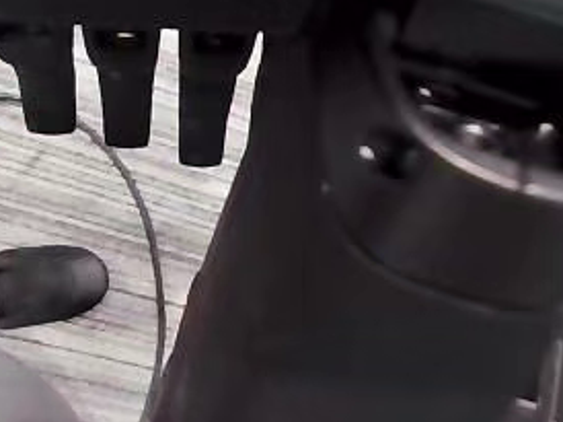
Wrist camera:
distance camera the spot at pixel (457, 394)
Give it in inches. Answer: approx. 2.7in
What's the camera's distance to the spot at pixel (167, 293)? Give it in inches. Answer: approx. 23.4in
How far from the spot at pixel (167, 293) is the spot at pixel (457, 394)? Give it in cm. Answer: approx. 54.5cm
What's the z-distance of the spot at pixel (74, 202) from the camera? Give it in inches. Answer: approx. 22.7in
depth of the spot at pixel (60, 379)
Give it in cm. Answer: approx. 55.1cm
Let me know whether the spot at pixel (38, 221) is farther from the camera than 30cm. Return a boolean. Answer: true
